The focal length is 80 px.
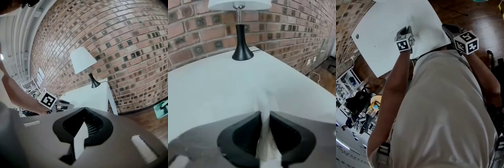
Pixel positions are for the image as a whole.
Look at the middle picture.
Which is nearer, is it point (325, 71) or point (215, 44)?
point (215, 44)

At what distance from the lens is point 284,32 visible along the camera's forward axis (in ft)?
1.524

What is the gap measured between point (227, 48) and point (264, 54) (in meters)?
0.202

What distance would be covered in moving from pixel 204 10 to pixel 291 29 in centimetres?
59.8

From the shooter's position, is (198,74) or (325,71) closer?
(198,74)

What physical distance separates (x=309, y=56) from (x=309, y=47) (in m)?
0.166

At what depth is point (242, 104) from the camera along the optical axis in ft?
0.544

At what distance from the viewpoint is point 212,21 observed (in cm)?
26.0

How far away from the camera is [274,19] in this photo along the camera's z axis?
0.370 metres

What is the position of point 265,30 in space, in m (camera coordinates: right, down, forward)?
(0.077, -0.329, 0.396)

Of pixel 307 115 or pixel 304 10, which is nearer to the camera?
pixel 307 115

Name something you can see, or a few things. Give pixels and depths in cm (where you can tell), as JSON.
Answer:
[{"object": "white tissue", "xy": [265, 104]}, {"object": "white table", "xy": [199, 88], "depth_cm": 20.6}]

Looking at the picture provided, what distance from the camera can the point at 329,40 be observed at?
1048 mm

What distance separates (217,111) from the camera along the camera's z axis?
0.512ft

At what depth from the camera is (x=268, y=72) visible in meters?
0.239

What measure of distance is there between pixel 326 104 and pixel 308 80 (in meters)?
0.091

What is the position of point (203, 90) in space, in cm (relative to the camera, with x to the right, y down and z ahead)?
(-13.5, 2.1, 20.0)

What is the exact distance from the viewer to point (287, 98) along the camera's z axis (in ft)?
0.542
